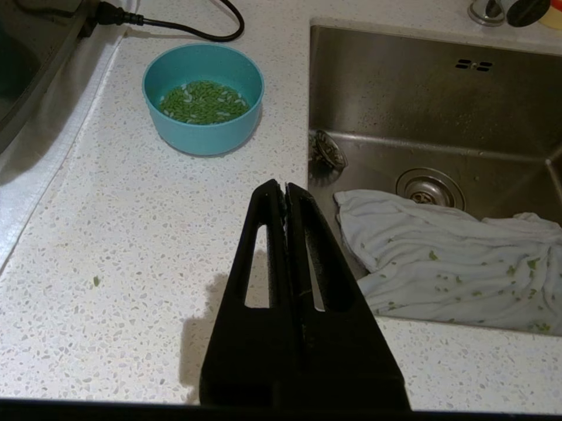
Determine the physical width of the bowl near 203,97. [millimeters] Approx. 107 mm.
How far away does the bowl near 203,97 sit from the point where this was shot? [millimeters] Approx. 376 mm.
